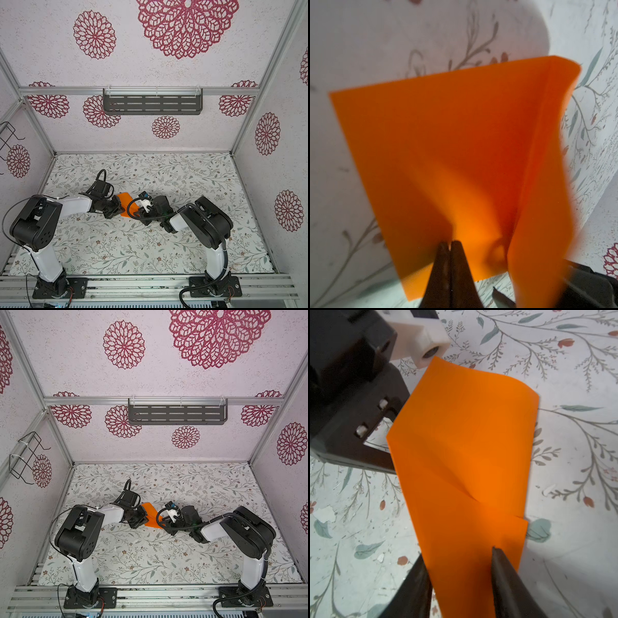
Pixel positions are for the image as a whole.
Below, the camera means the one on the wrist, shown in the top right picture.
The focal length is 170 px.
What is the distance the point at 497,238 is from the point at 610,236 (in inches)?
26.67

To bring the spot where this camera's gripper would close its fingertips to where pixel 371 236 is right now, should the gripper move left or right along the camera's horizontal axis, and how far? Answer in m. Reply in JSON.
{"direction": "left", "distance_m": 0.026}

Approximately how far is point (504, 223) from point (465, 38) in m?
0.106

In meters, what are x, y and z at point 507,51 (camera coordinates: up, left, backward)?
(0.039, -0.017, -0.071)

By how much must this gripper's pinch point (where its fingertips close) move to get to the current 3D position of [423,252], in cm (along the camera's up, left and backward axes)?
(0.5, 1.2, 1.1)

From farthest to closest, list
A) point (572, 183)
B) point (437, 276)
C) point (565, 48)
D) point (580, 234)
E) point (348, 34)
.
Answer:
point (580, 234) > point (572, 183) > point (565, 48) > point (437, 276) > point (348, 34)

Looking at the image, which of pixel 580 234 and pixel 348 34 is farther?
pixel 580 234

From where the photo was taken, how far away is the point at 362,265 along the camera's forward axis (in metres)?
0.064

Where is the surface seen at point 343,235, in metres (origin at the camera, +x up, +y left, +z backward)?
(-0.025, 0.040, -0.054)

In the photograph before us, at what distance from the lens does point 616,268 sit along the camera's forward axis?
0.574 meters

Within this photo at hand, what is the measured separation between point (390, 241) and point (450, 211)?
0.028 metres

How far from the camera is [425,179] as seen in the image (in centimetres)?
6.6

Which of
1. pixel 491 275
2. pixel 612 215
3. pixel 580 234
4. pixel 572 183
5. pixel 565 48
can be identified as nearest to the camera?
pixel 565 48

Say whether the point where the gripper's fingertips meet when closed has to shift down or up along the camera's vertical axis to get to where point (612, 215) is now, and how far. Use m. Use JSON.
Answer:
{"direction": "down", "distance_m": 0.138}

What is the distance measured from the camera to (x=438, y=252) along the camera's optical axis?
8.2 centimetres

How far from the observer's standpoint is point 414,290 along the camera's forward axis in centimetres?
9.2

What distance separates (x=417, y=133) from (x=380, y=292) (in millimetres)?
72

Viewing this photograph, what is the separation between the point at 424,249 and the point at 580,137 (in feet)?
0.587

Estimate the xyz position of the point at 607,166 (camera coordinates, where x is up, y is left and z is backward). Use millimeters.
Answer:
(-26, -311, -400)

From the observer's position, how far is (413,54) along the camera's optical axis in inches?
1.86

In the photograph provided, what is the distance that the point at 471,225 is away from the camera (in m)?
0.098

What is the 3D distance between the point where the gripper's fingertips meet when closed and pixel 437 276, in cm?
2.7

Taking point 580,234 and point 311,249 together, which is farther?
point 580,234

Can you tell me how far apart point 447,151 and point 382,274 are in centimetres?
5.8

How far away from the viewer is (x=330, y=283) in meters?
0.058

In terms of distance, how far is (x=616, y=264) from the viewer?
0.576m
